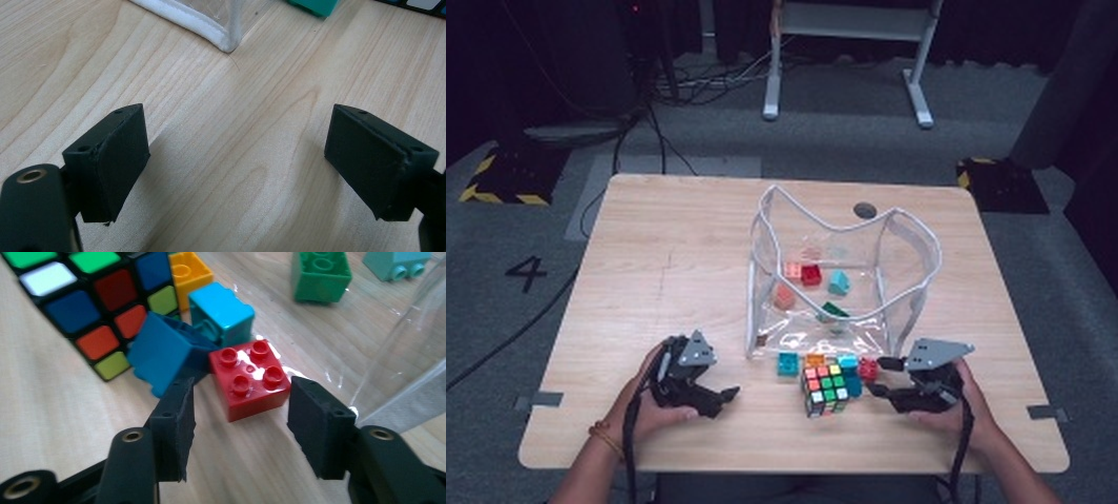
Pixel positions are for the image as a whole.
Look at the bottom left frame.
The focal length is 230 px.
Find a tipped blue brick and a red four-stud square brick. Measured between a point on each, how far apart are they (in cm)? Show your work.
Tipped blue brick: pixel (163, 354), depth ≈ 10.7 cm
Red four-stud square brick: pixel (250, 380), depth ≈ 10.2 cm
Offset across the image ≈ 4.2 cm
Depth offset = 10.7 - 10.2 = 0.5 cm
Distance = √(offset across the image² + depth offset²) = √(4.2² + 0.5²) = 4.2 cm
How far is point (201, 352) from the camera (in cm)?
10.7
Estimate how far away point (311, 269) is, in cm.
14.9
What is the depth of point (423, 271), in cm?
17.4
